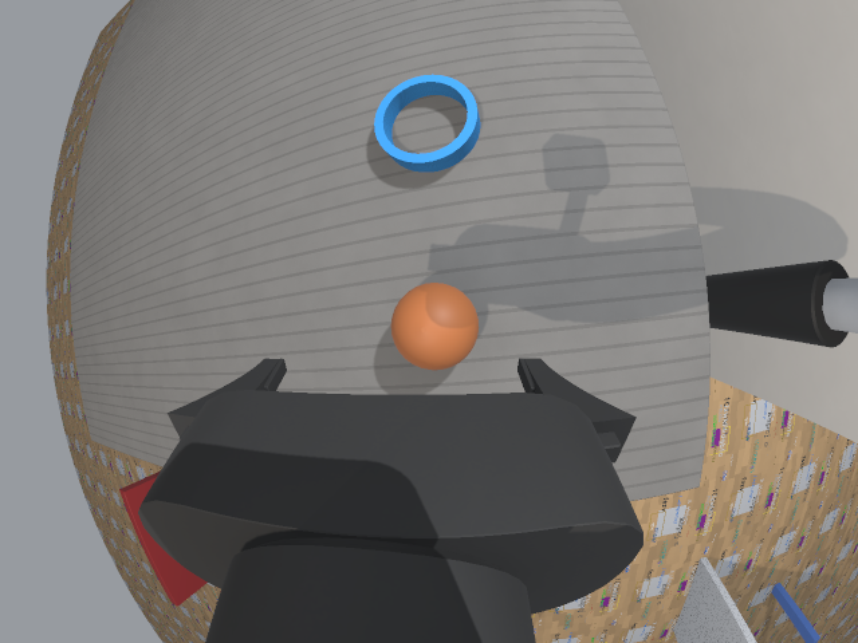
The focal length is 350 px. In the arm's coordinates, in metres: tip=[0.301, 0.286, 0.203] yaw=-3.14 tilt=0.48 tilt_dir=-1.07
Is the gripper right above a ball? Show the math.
Ball: at (435, 326)
Going straight down, the gripper lands at: (453, 335)
Offset right in the picture: about -0.011 m
Offset up in the picture: about 0.007 m
Picture right, in the arm's axes = (cos(yaw), sin(yaw)) = (cos(-3.14), sin(-3.14)) = (-1.000, -0.002)
Picture up, in the arm's axes = (-sin(yaw), cos(yaw)) = (0.002, -1.000)
Move = offset right * picture right + offset up * picture up = -0.011 * (-1.000, -0.002) + 0.007 * (0.002, -1.000) = (0.011, -0.007) m
Goal = tip + move = (0.301, 0.286) + (0.011, -0.007) = (0.312, 0.279) m
Length of the move = sqrt(0.011^2 + (-0.007)^2) = 0.013 m
Lined up (within 0.02 m)? 0.013 < 0.02, so yes
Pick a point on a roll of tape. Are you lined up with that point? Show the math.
Roll of tape: at (418, 91)
Going straight down, the gripper lands at: (453, 335)
Offset right in the picture: about -0.038 m
Offset up in the picture: about 0.223 m
Picture right, in the arm's axes = (cos(yaw), sin(yaw)) = (cos(-3.14), sin(-3.14)) = (-1.000, -0.002)
Picture up, in the arm's axes = (-sin(yaw), cos(yaw)) = (0.002, -1.000)
Move = offset right * picture right + offset up * picture up = -0.038 * (-1.000, -0.002) + 0.223 * (0.002, -1.000) = (0.038, -0.223) m
Goal = tip + move = (0.301, 0.286) + (0.038, -0.223) = (0.339, 0.063) m
Length of the move = sqrt(0.038^2 + (-0.223)^2) = 0.226 m
Lined up (within 0.02 m)? 0.226 >= 0.02, so no
